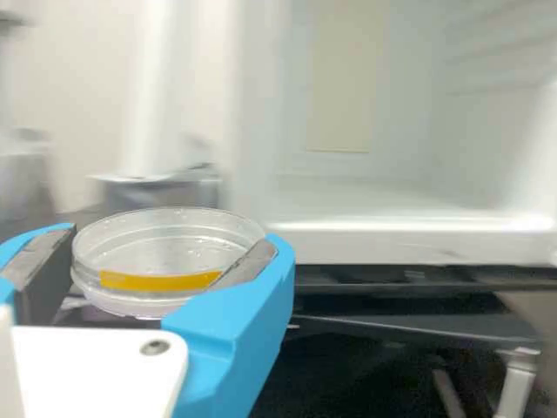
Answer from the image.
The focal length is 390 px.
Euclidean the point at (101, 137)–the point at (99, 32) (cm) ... 14.9
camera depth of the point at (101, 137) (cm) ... 60.4
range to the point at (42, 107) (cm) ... 59.9
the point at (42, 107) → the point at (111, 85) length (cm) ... 11.6
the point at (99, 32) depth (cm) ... 57.0
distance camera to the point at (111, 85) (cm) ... 58.6
